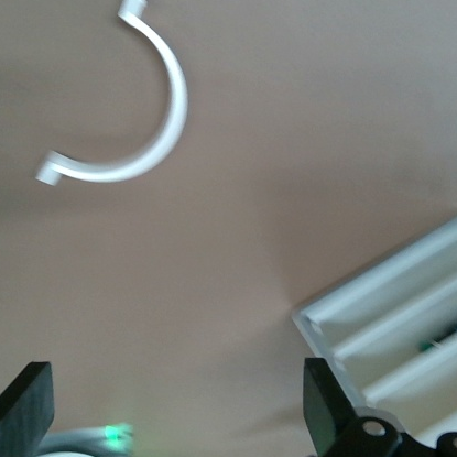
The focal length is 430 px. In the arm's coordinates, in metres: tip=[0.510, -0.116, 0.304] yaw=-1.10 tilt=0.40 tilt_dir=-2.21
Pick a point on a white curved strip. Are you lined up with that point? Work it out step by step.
White curved strip: pixel (133, 165)
Where the gripper would land: (138, 142)
Offset right in the picture ≈ -0.007 m
Offset up in the picture ≈ -0.021 m
Picture right, in the arm's axes = (cos(yaw), sin(yaw)) = (cos(-1.10), sin(-1.10)) = (0.454, -0.891)
Picture up, in the arm's axes = (-sin(yaw), cos(yaw)) = (0.891, 0.454)
Move = offset right × picture right + offset up × picture up = -0.007 × (0.454, -0.891) + (-0.021) × (0.891, 0.454) = (-0.022, -0.003) m
New position = tip + move = (0.510, -0.116) + (-0.022, -0.003) = (0.488, -0.119) m
Distance to move = √((-0.022)² + (-0.003)²) = 0.022 m
Lined up (within 0.02 m)? 0.022 ≥ 0.02, so no
